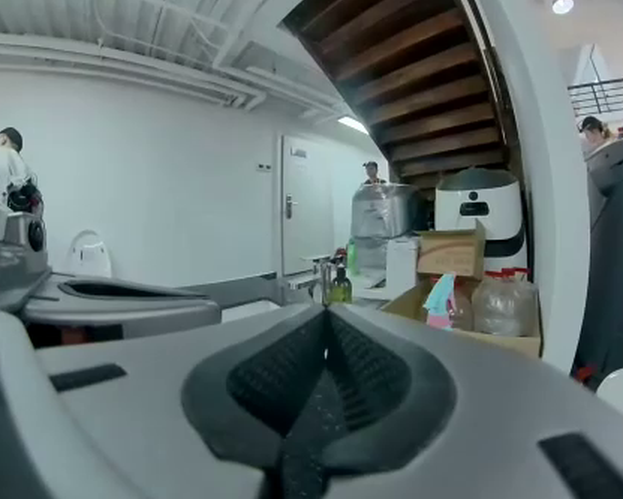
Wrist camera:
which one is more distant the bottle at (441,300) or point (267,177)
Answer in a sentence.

Between the bottle at (441,300) and point (267,177), the greater distance from the camera belongs to point (267,177).

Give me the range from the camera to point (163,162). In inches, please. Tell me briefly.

Point (163,162) has a depth from the camera of 82.5 inches.

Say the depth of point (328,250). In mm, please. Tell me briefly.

The depth of point (328,250) is 3649 millimeters.

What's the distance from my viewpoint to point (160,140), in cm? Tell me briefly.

Point (160,140) lies at roughly 202.9 centimeters from the camera.

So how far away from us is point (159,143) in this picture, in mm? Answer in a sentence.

From the viewpoint of this photo, point (159,143) is 2027 millimeters away.

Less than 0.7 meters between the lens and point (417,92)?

No.

